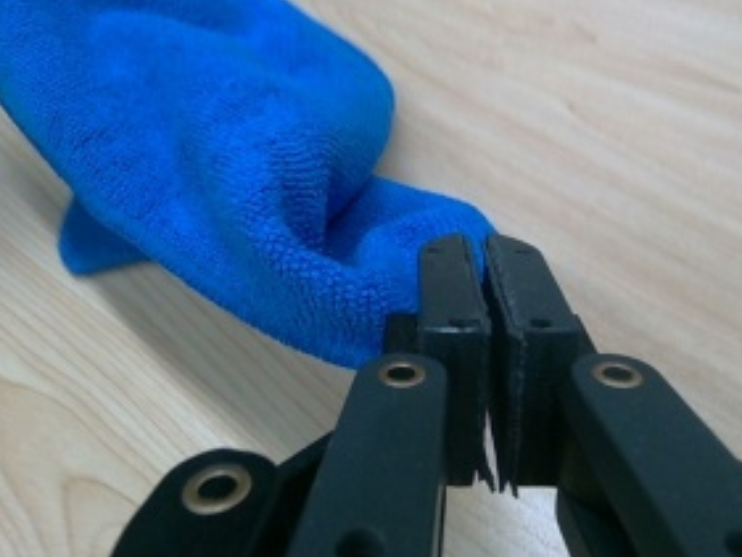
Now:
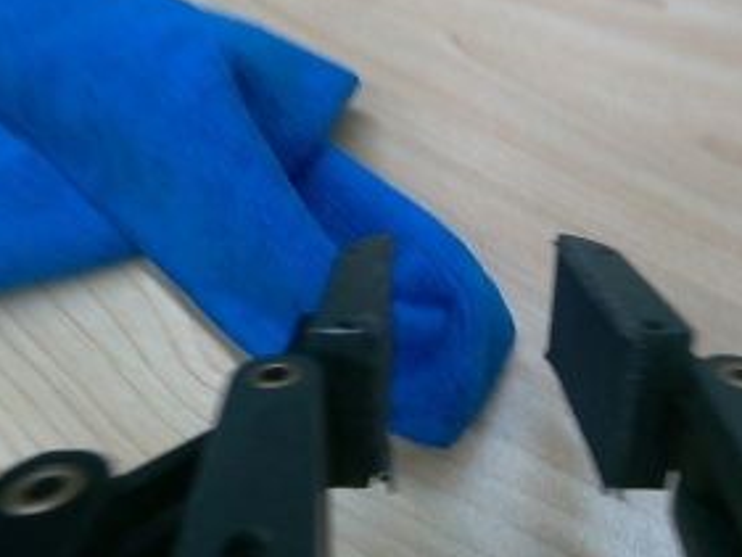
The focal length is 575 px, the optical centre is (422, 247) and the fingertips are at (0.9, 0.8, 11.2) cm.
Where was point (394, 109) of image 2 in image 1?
[522, 156]
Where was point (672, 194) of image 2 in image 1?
out of view
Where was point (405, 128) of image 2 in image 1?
[532, 170]
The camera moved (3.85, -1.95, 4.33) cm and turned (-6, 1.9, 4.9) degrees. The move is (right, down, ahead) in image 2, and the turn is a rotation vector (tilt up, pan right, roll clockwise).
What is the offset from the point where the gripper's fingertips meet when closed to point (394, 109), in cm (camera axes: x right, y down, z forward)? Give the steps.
In image 1: (522, 156)
Lens distortion: small
With the camera's turn undone = (522, 156) rotated by (6, -1.9, -4.9) degrees = (494, 86)
Parallax in x = 494 - 394 = 100 px
Pixels from centre = 494 - 422 = 72 px
Depth = (focal length · move right - pixels from centre · move ahead) / parallax = (575 · 3.85 - 72 · 4.33) / 100 = (2213.75 - 311.76) / 100 = 1901.99 / 100 = 19.0 cm
Right of the camera = (x - centre x) · depth / focal length = (394 - 422) · 19.0 / 575 = -0.9 cm
Down from the camera = (y - centre y) · depth / focal length = (109 - 247) · 19.0 / 575 = -4.6 cm
Offset = (right, down, depth) - fingertips = (-0.9, -4.6, 19.0) - (0.9, 0.8, 11.2) = (-1.8, -5.4, 7.8) cm
Between the fingers? no
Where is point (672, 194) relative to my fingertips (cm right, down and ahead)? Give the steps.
In image 1: out of view, so can't triangulate
Depth by eye ≈ 15.9 cm
Right of the camera = (x - centre x) · depth / focal length = (672 - 422) · 15.9 / 575 = 6.9 cm
Down from the camera = (y - centre y) · depth / focal length = (194 - 247) · 15.9 / 575 = -1.5 cm
Offset = (right, down, depth) - fingertips = (6.9, -1.5, 15.9) - (0.9, 0.8, 11.2) = (6.0, -2.3, 4.7) cm
Between the fingers? no
